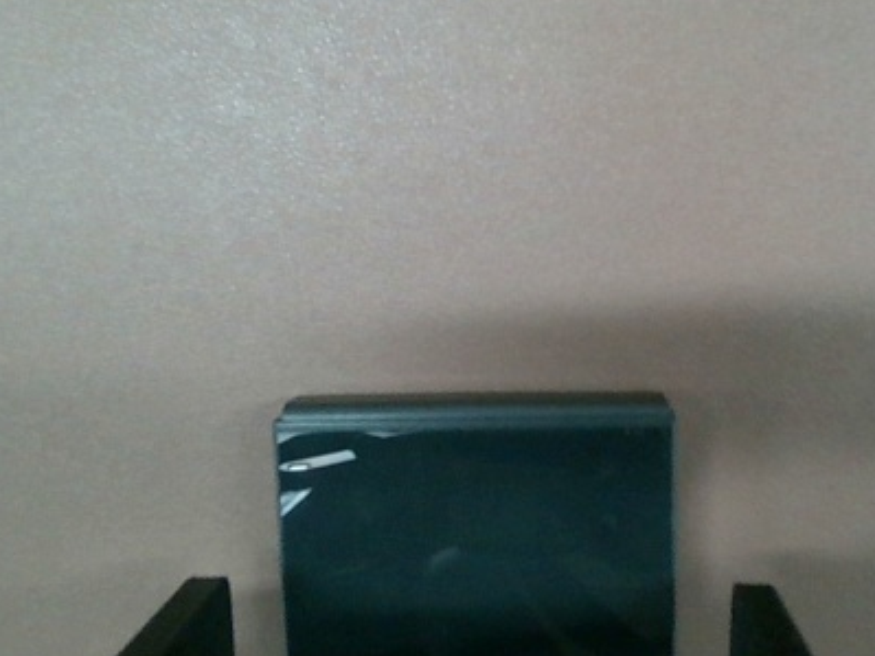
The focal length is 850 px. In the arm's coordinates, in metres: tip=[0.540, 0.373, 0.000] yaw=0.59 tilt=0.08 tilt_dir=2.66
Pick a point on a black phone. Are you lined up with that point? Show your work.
Black phone: pixel (474, 501)
Going straight down, the gripper lands at: (489, 604)
Error right in the picture ≈ -0.001 m
Error up in the picture ≈ 0.024 m
Picture right, in the arm's axes = (cos(yaw), sin(yaw)) = (cos(0.59), sin(0.59)) = (0.831, 0.556)
Picture up, in the arm's axes = (-sin(yaw), cos(yaw)) = (-0.556, 0.831)
Move = error right · picture right + error up · picture up = -0.001 · (0.831, 0.556) + 0.024 · (-0.556, 0.831) = (-0.014, 0.019) m
Target = tip + move = (0.540, 0.373) + (-0.014, 0.019) = (0.526, 0.392) m
Distance to move = √((-0.014)² + 0.019²) = 0.024 m
Lined up (within 0.02 m)? 0.024 ≥ 0.02, so no
